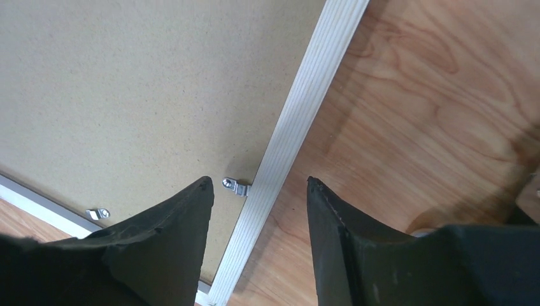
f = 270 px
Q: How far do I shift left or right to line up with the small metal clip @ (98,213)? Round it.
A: 12 centimetres left
